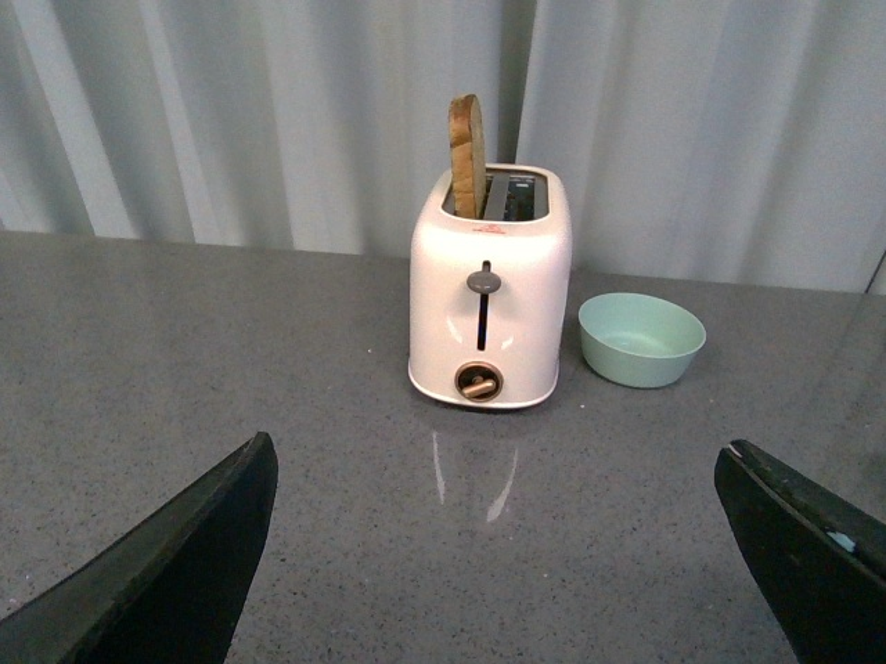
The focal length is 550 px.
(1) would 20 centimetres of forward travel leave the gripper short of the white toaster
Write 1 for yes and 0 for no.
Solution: 1
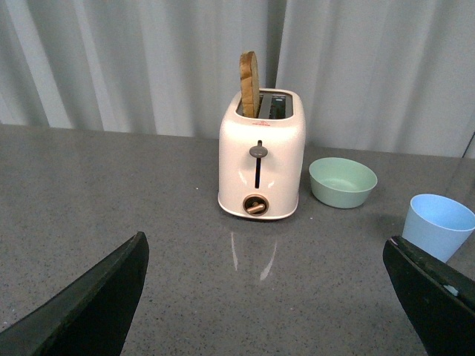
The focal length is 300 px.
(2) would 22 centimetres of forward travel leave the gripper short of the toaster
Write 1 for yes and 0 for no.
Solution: 1
